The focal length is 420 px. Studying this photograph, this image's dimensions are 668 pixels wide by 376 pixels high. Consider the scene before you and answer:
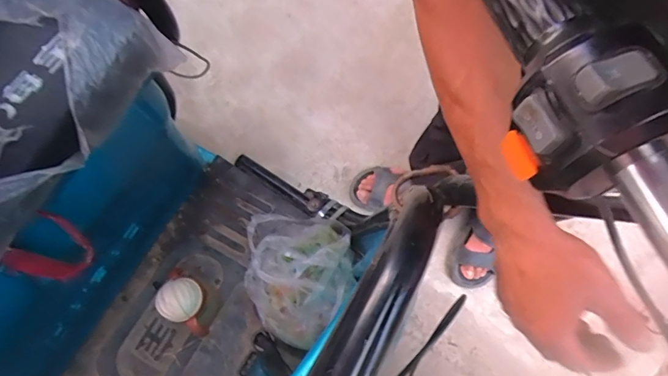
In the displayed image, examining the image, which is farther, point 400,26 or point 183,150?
point 400,26

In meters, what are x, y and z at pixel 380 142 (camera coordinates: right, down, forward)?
(0.128, -0.123, 1.145)

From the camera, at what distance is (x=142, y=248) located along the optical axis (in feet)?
2.659

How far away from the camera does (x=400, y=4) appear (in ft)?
3.822

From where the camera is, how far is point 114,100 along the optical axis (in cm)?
52.2

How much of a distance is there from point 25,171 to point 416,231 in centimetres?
42.4

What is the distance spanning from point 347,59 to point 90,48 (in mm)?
793

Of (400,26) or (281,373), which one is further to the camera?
(400,26)

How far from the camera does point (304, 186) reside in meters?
1.166

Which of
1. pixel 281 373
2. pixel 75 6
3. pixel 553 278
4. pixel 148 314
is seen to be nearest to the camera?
pixel 553 278

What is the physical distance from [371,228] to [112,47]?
0.456 meters

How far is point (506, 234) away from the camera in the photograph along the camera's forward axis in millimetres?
326

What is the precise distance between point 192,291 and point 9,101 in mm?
370

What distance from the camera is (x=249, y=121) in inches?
46.94

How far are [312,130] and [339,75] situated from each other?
181 mm

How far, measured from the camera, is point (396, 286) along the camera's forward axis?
1.060 ft

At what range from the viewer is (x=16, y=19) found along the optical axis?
0.536m

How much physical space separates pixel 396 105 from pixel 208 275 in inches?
25.63

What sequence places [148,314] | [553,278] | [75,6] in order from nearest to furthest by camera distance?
[553,278] → [75,6] → [148,314]

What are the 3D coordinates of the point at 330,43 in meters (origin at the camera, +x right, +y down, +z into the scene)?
(-0.012, -0.421, 1.220)

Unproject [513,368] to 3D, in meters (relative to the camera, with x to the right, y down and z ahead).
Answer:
(0.456, 0.458, 1.061)

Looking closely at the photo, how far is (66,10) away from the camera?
1.749ft

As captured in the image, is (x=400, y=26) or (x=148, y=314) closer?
(x=148, y=314)
